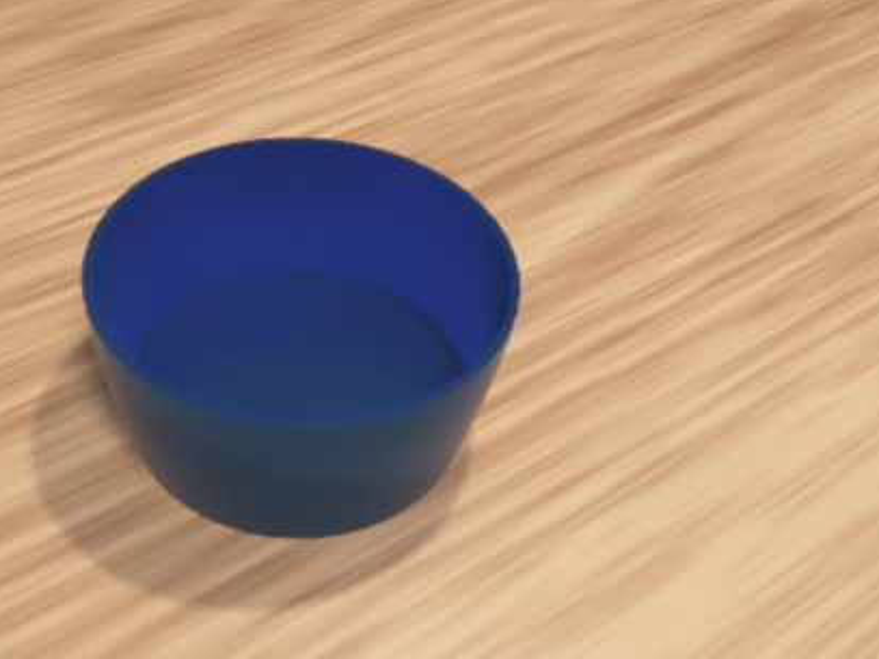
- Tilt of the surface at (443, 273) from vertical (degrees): 10
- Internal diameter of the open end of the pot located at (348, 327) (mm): 101
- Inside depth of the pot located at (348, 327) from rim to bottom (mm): 41
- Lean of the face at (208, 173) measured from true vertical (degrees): 6
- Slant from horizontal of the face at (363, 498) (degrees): 79
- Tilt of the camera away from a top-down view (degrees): 46
